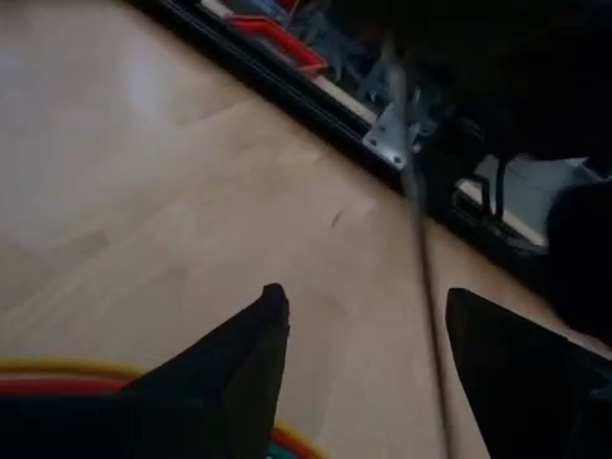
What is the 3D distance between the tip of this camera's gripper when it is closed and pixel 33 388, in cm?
12.1

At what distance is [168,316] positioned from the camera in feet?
0.632

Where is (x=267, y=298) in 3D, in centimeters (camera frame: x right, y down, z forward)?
(-0.9, 1.6, 9.8)

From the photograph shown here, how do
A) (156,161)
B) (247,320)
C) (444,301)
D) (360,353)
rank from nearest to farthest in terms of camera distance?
1. (247,320)
2. (360,353)
3. (156,161)
4. (444,301)

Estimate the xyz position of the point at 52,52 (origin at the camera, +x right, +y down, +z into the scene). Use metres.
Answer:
(-0.176, -0.123, 0.296)

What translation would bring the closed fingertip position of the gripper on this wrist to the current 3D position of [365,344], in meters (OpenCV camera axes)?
(0.019, 0.048, 0.134)

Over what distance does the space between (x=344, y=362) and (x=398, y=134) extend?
0.310 meters

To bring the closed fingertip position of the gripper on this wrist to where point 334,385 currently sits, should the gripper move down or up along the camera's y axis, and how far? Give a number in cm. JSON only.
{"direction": "down", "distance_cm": 6.0}

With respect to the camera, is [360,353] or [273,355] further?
[360,353]

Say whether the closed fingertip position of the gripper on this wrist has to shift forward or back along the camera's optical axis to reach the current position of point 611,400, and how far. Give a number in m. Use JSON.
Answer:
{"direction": "back", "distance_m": 0.058}

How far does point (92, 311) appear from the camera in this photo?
17.7cm

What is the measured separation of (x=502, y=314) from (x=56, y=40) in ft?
1.153

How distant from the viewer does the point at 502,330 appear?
0.075 metres

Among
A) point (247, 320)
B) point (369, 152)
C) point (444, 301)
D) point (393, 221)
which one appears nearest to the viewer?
point (247, 320)

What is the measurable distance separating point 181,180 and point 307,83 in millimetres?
247

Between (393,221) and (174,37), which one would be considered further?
(174,37)

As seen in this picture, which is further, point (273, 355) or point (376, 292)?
point (376, 292)

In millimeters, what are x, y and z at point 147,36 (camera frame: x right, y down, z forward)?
(-146, -179, 388)

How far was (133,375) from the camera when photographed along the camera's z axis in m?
0.165

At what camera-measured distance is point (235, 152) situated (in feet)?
1.057

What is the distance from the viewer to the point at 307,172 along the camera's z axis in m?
0.357

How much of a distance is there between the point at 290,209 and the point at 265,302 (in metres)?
0.211

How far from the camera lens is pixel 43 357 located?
6.08 inches

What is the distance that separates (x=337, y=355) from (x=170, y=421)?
7.45 inches

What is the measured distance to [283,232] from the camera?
0.922ft

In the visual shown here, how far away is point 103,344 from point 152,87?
0.228m

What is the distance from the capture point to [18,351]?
152 mm
